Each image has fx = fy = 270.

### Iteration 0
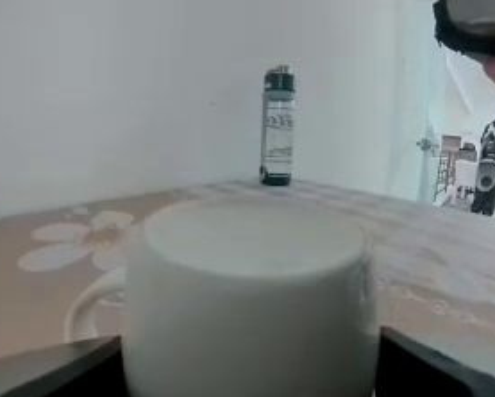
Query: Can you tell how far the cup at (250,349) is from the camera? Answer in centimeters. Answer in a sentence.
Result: The cup at (250,349) sits about 5.1 cm away.
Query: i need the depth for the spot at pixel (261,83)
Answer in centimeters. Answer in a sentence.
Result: The spot at pixel (261,83) sits about 62.9 cm away.
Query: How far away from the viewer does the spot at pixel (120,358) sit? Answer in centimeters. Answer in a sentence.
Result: It's 6.9 cm away.

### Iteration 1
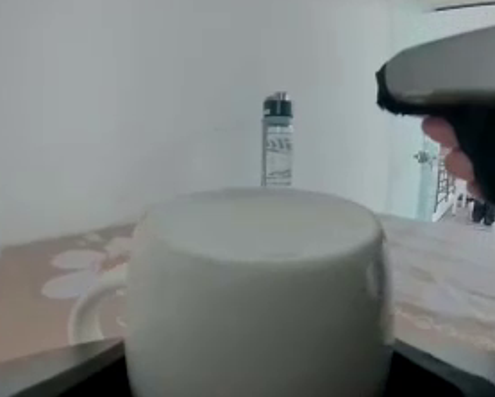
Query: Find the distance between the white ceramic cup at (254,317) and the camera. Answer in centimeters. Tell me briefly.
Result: Around 5.1 cm.
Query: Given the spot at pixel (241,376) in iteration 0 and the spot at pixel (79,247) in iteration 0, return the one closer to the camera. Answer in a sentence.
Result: I'd say the spot at pixel (241,376) in iteration 0.
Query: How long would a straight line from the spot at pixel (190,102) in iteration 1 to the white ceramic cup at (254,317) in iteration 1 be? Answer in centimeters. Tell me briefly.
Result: approx 55.0 cm

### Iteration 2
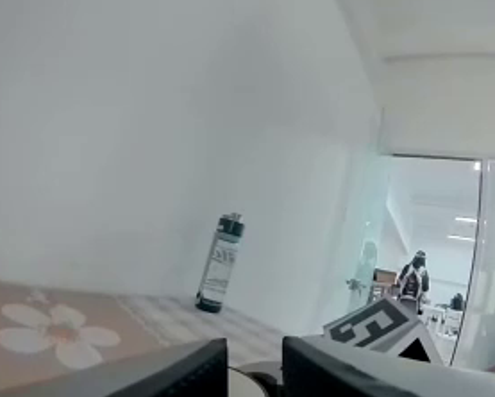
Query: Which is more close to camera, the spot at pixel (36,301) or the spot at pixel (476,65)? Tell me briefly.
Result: Looks like the spot at pixel (36,301).
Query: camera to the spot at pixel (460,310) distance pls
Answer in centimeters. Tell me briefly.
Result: Roughly 205.8 cm from the viewpoint.
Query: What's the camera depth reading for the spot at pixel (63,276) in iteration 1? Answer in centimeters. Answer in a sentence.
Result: The spot at pixel (63,276) in iteration 1 sits about 27.4 cm away.
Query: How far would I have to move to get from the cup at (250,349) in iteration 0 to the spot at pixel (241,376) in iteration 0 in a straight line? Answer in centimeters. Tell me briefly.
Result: Around 0.7 cm, point to point.
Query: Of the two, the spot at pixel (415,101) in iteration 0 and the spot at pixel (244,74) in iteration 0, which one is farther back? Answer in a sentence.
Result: The spot at pixel (415,101) in iteration 0 is deeper.
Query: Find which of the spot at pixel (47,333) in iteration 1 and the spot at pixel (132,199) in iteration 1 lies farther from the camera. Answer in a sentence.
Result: It would be the spot at pixel (132,199) in iteration 1.
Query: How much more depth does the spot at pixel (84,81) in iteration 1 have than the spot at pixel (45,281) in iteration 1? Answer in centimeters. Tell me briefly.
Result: Estimated 14.2 cm.
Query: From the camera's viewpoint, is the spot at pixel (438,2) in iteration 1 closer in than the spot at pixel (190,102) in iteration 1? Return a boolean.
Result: False
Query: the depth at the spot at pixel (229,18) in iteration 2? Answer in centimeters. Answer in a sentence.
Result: The depth is 71.6 cm.
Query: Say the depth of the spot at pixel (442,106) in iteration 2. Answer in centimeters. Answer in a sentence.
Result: It's 217.3 cm away.
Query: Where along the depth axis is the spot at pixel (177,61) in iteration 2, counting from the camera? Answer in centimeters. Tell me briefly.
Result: 61.1 cm.
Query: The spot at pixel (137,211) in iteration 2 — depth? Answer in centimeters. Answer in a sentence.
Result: Its depth is about 58.3 cm.
